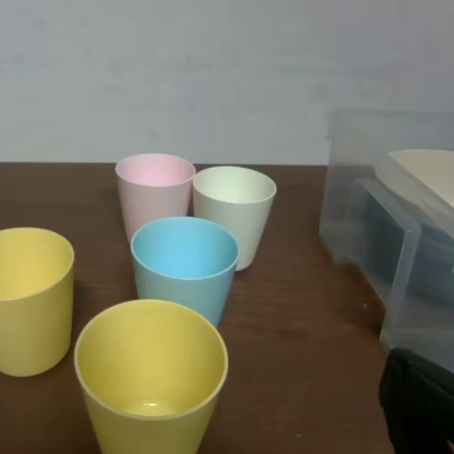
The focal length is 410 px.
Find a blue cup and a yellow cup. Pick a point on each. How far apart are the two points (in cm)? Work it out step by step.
Blue cup: pixel (184, 250), depth ≈ 32.2 cm
Yellow cup: pixel (11, 275), depth ≈ 29.3 cm
Difference in the image plane ≈ 12.6 cm
Depth difference = 32.2 - 29.3 = 2.9 cm
Total distance = sqrt(difference in the image plane^2 + depth difference^2) = sqrt(12.6^2 + 2.9^2) = 12.9 cm
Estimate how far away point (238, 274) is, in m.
0.398
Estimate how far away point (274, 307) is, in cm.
36.2
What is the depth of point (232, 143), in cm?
59.2
